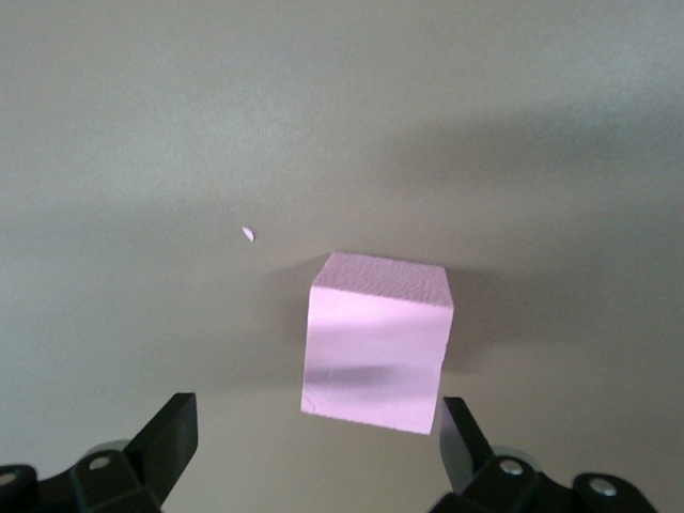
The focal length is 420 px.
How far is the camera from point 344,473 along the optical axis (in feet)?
0.883

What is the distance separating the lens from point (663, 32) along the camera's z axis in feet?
0.601

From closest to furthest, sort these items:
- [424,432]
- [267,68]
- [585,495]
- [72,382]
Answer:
1. [585,495]
2. [424,432]
3. [267,68]
4. [72,382]

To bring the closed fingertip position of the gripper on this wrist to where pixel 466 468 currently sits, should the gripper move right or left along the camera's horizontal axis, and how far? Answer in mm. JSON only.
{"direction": "right", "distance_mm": 45}

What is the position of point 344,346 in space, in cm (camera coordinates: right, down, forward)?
(0.0, 3.7, 17.8)

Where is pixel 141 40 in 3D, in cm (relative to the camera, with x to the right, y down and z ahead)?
(-10.5, -11.4, 21.1)

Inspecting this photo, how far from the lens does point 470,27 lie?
0.628 ft

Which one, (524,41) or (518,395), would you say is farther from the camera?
(518,395)

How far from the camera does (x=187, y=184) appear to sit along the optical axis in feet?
0.751

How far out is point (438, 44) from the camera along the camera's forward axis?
195 mm

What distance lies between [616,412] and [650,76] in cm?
17.7

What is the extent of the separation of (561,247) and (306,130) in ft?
0.476

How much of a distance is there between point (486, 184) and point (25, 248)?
0.274 metres

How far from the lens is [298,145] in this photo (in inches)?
8.50

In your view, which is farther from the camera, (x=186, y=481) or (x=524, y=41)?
(x=186, y=481)

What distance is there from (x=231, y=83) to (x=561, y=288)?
203mm

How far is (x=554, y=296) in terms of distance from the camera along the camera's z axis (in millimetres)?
221

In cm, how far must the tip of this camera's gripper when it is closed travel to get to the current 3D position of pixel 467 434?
6.4

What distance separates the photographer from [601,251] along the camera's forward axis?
211 mm

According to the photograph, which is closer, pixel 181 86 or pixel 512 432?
pixel 181 86

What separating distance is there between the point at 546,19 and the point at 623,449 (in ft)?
0.777

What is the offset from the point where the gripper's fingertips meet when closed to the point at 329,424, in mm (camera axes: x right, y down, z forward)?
(0, 41, 96)

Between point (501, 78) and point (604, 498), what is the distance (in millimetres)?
175

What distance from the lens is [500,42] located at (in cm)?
19.2

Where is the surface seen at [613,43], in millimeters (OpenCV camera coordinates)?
(122, -99, 186)

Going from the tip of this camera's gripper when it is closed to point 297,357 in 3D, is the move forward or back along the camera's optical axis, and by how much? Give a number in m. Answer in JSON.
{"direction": "forward", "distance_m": 0.086}

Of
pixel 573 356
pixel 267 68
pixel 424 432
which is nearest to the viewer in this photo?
pixel 424 432
